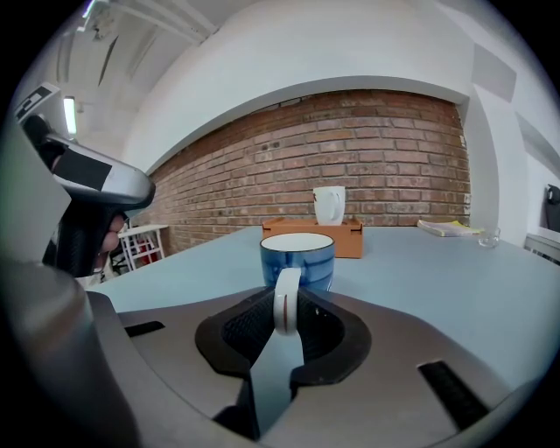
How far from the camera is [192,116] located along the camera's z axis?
67.0cm

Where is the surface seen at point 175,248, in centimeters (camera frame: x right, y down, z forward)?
(-122.3, 30.1, 124.4)

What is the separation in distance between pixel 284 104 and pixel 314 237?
2.572 ft

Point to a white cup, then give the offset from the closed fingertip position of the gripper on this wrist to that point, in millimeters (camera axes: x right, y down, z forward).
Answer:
[330,203], offset (108, -94, 166)

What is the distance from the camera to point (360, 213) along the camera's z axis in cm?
54.8

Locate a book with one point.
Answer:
(451,227)

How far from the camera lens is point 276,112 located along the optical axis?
603mm

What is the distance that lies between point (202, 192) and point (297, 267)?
1.048 meters

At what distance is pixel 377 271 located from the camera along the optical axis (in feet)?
0.677

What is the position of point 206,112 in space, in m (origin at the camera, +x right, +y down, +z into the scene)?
(-0.475, -0.688, 0.614)

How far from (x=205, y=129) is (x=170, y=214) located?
3.295 ft

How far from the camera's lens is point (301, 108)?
0.552 m

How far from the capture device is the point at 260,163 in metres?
0.691

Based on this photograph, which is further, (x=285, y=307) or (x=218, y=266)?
(x=218, y=266)

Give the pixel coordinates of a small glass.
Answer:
(487, 235)

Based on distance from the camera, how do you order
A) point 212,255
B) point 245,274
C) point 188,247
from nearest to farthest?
point 245,274 → point 212,255 → point 188,247

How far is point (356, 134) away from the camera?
49.2cm

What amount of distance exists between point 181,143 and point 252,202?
0.797 metres

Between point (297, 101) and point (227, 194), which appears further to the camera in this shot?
point (227, 194)

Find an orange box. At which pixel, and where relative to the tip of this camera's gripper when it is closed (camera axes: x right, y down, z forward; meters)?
[315,228], offset (0.078, -0.039, 0.178)

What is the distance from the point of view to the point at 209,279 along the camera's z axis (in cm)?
22.6
